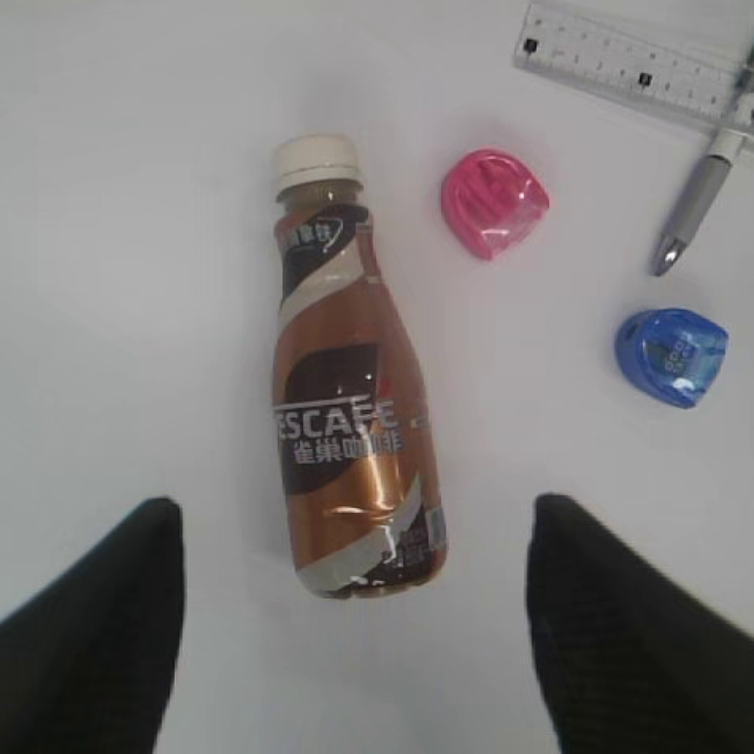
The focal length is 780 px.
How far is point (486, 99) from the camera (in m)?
0.33
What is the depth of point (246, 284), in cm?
31.9
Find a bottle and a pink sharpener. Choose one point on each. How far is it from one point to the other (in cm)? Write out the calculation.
Bottle: pixel (348, 384), depth ≈ 26.7 cm
Pink sharpener: pixel (496, 202), depth ≈ 31.6 cm
Gap in the image plane ≈ 9.3 cm
Depth gap = 31.6 − 26.7 = 4.9 cm
Distance = √(gap in the image plane² + depth gap²) = √(9.3² + 4.9²) = 10.5 cm
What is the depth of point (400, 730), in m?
0.32
